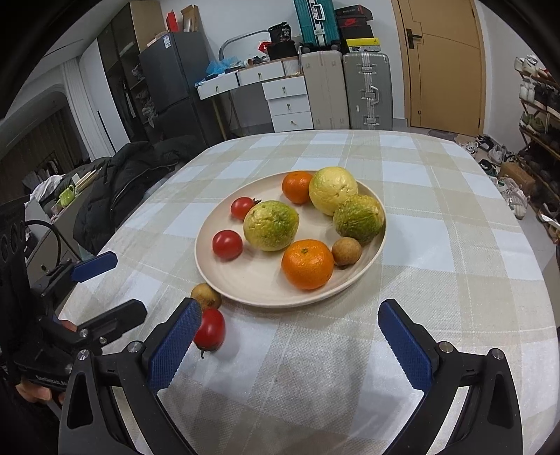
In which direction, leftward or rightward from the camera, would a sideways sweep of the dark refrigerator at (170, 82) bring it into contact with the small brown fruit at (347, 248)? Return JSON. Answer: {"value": "rightward"}
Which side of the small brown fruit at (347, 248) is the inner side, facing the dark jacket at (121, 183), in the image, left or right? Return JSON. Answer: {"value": "left"}
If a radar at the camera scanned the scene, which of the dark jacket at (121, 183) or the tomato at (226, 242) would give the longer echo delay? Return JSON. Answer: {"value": "the dark jacket"}
